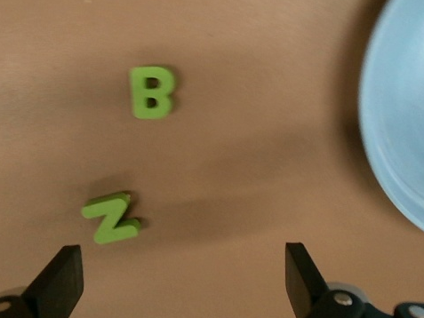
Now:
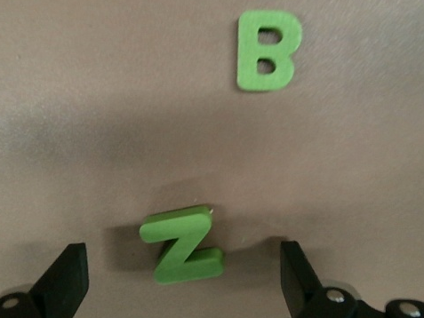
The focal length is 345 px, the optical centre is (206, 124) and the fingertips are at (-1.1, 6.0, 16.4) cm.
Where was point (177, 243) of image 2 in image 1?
[106, 218]
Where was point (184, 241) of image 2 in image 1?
[111, 216]
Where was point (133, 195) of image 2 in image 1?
[76, 188]
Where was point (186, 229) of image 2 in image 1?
[111, 209]
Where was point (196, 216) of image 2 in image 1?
[117, 200]
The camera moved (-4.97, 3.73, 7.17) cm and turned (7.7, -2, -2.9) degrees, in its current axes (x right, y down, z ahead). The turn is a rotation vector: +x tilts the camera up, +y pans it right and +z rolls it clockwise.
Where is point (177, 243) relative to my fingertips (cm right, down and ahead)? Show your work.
Match in image 1: (106, 218)
Lens distortion: small
With the camera's turn undone = (106, 218) rotated by (-7.7, 2, 2.9) degrees = (109, 264)
Parallax in x = 109 - 177 = -68 px
Pixels from centre = 109 - 206 = -97 px
Depth = (focal length × move right - pixels from centre × move ahead) / parallax = (345 × (-4.97) - (-97) × 7.17) / (-68) = (-1714.65 - (-695.49)) / (-68) = -1019.16 / (-68) = 15.0 cm
Right of the camera = (x - centre x) × depth / focal length = (177 - 206) × 15.0 / 345 = -1.3 cm
Down from the camera = (y - centre y) × depth / focal length = (243 - 124) × 15.0 / 345 = 5.2 cm
Offset = (right, down, depth) - fingertips = (-1.3, 5.2, 15.0) - (-1.1, 6.0, 16.4) = (-0.2, -0.8, -1.4) cm
If I closed now, would that point be between the fingertips? yes
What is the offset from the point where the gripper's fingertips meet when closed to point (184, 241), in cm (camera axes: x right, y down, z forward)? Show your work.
Match in image 1: (111, 216)
Lens distortion: small
With the camera's turn undone = (111, 216) rotated by (-7.7, 2, 2.9) degrees = (114, 262)
Parallax in x = 114 - 184 = -70 px
Pixels from centre = 114 - 206 = -92 px
Depth = (focal length × move right - pixels from centre × move ahead) / parallax = (345 × (-4.97) - (-92) × 7.17) / (-70) = (-1714.65 - (-659.64)) / (-70) = -1055.01 / (-70) = 15.1 cm
Right of the camera = (x - centre x) × depth / focal length = (184 - 206) × 15.1 / 345 = -1.0 cm
Down from the camera = (y - centre y) × depth / focal length = (241 - 124) × 15.1 / 345 = 5.1 cm
Offset = (right, down, depth) - fingertips = (-1.0, 5.1, 15.1) - (-1.1, 6.0, 16.4) = (0.1, -0.9, -1.3) cm
If I closed now, would that point be between the fingertips? maybe
